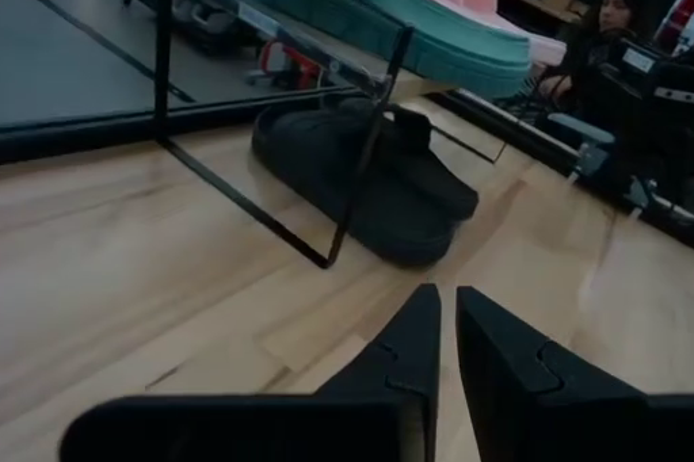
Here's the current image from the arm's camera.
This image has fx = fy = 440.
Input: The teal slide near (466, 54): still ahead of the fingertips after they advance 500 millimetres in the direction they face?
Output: no
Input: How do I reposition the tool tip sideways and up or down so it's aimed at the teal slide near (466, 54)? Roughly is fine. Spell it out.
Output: twenty-six millimetres to the right, sixty-seven millimetres up
